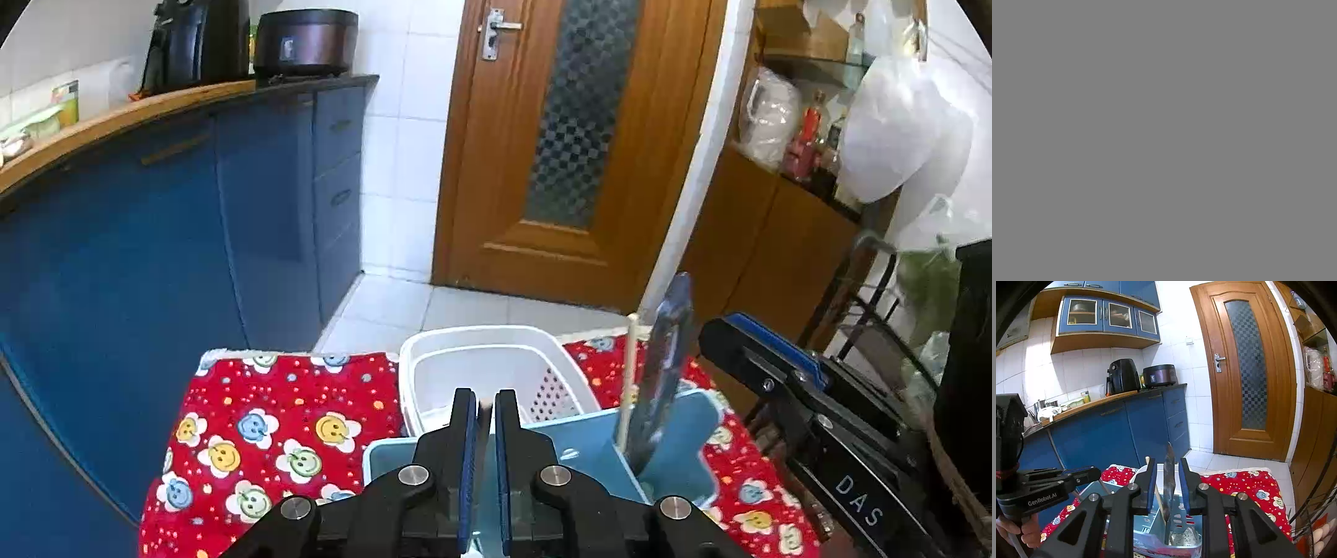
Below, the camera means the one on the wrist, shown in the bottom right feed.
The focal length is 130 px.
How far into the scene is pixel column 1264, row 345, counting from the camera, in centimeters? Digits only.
71.6

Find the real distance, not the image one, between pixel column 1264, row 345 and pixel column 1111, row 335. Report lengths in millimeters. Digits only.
1310

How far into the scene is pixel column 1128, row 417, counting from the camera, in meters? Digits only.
0.789

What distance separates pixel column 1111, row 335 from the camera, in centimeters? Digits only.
79.8

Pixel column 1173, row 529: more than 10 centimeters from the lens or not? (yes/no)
yes

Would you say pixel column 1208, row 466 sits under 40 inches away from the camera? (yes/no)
no

